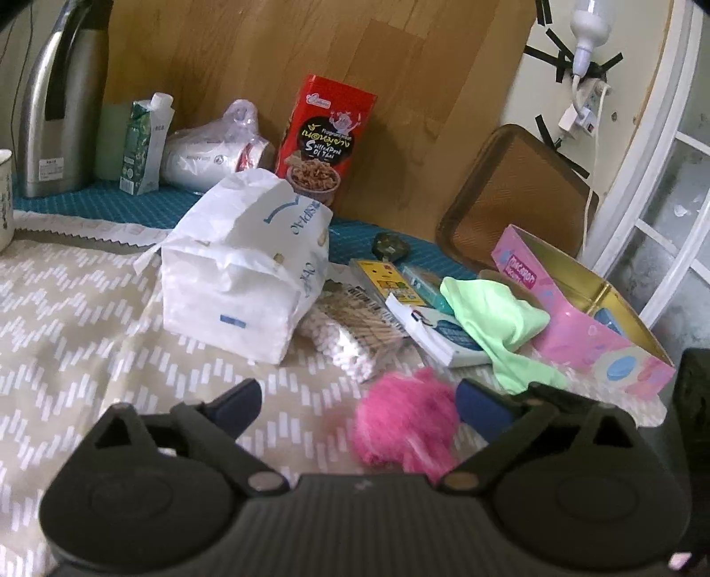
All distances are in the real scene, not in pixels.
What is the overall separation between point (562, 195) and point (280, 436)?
2.223 feet

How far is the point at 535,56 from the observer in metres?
0.41

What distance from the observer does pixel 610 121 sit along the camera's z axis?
508 mm

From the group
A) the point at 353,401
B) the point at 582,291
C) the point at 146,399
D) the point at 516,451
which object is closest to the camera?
the point at 516,451

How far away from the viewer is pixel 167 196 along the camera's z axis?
348 millimetres

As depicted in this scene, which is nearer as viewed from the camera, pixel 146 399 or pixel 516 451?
pixel 516 451

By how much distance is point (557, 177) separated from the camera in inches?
21.40

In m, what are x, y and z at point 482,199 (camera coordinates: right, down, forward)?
(0.218, -0.191, 0.557)

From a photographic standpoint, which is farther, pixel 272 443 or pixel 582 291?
pixel 582 291

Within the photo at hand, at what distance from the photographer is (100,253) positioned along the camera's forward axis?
216 millimetres

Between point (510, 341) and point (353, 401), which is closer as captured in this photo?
point (353, 401)

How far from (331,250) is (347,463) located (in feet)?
0.84

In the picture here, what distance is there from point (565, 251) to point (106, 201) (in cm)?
84.3

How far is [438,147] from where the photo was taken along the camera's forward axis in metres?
0.50

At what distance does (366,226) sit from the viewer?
0.49 metres

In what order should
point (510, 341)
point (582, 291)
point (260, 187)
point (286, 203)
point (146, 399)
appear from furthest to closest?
point (582, 291), point (510, 341), point (286, 203), point (260, 187), point (146, 399)

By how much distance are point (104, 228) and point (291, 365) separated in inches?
9.46

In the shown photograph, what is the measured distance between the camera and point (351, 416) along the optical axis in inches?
7.68

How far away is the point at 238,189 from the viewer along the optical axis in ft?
0.69

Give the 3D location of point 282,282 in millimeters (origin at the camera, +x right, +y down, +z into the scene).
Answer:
(-43, -11, 175)

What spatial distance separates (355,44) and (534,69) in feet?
1.09

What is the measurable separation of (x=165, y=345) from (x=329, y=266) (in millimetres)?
191

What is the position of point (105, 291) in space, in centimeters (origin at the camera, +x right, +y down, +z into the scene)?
(-18.7, -0.9, 18.7)
